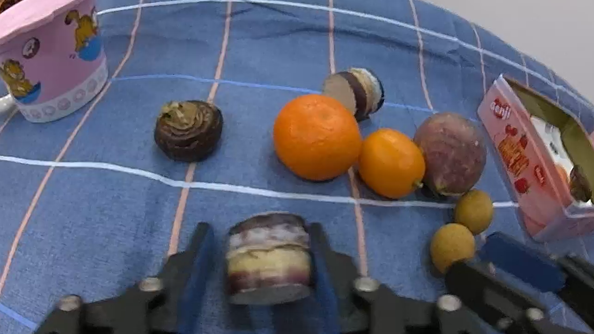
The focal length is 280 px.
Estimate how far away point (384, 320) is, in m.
0.061
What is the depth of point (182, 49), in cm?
22.3
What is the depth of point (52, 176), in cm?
13.7
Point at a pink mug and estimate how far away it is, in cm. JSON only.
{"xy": [47, 59], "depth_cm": 13.7}
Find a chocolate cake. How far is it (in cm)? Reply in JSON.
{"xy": [269, 260], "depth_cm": 9.3}
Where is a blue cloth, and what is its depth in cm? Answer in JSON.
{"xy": [267, 29], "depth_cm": 22.6}
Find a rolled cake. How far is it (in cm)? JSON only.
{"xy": [355, 92], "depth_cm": 16.4}
